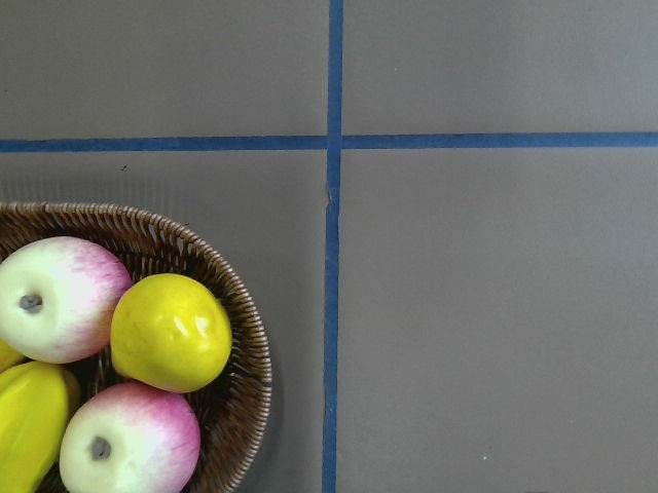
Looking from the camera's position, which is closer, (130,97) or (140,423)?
(140,423)

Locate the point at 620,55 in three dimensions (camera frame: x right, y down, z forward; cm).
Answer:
(19.8, -12.9, 32.3)

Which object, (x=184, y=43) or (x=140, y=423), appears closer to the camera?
(x=140, y=423)

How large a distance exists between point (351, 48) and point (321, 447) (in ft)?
0.953

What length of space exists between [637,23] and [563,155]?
4.00 inches

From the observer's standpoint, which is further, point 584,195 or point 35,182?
point 35,182

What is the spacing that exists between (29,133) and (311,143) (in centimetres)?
21.9

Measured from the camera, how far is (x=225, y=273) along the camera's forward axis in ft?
1.006

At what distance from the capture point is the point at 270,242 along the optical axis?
349 millimetres

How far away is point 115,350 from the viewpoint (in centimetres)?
28.3

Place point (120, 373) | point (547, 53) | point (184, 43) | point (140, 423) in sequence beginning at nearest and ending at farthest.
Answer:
point (140, 423), point (120, 373), point (547, 53), point (184, 43)

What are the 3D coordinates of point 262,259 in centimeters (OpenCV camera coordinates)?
(-5.0, 1.1, 35.0)

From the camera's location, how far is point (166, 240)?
32.1cm

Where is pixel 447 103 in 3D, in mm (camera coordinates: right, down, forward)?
(83, -100, 335)

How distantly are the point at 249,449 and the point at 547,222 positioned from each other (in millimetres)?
253

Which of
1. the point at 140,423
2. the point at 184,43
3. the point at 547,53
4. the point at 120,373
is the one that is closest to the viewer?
the point at 140,423

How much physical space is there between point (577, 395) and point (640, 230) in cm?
12.3

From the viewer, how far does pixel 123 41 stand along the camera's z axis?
0.356 meters

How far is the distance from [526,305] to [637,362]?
0.085 meters

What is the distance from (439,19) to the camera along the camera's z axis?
334 mm

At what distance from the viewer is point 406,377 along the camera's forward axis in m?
0.343

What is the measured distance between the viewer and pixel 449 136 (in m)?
0.335

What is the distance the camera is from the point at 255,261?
35.0 centimetres
